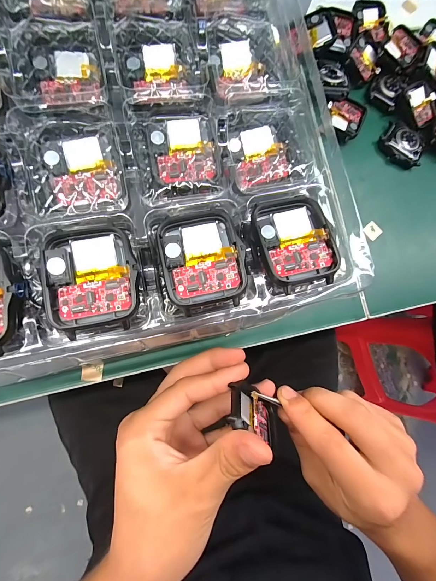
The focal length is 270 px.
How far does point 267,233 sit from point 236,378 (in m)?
0.099

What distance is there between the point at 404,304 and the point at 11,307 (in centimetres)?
30.1

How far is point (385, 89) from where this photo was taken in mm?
278

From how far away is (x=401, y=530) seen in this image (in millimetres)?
214

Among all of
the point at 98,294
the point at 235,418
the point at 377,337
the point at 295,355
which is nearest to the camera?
the point at 98,294

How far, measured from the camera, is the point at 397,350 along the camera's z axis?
1070mm

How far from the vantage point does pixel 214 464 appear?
148 mm

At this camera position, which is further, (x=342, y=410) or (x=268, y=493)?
(x=268, y=493)

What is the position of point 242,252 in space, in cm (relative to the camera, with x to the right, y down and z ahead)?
(1.1, -1.7, 12.5)

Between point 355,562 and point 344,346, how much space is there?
0.786 meters

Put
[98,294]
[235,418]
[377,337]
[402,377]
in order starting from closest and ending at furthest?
[98,294], [235,418], [377,337], [402,377]

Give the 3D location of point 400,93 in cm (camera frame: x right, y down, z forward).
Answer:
(18.3, -19.7, 27.5)

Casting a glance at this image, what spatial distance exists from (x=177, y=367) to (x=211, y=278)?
104 mm

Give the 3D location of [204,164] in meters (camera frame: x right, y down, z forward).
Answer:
(-0.007, -0.069, 0.148)

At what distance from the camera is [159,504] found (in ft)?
0.485

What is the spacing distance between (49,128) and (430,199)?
0.333 m

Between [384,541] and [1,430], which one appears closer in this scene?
[384,541]

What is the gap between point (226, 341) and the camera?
0.745ft

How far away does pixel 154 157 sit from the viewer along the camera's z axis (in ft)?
0.470

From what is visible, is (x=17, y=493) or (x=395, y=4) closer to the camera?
(x=395, y=4)

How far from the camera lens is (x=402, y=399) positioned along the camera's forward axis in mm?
1061

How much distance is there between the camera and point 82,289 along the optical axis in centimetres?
11.7

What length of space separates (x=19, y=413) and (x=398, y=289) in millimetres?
1207
